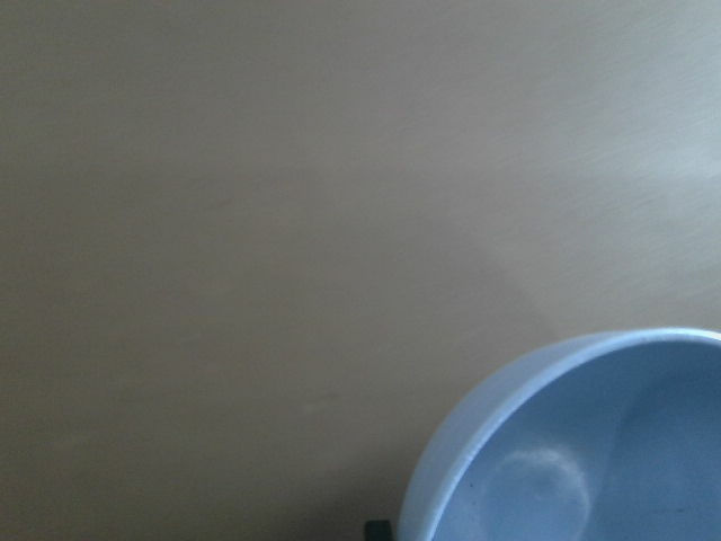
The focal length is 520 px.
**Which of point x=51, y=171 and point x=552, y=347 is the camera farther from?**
point x=552, y=347

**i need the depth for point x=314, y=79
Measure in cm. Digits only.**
17.4

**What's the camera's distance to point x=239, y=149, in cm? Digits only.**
16.8

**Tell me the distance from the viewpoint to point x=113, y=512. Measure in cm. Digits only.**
16.1

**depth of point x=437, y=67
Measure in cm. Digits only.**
18.4

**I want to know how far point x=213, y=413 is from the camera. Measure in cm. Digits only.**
16.7

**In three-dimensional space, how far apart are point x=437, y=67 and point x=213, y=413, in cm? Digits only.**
13.9

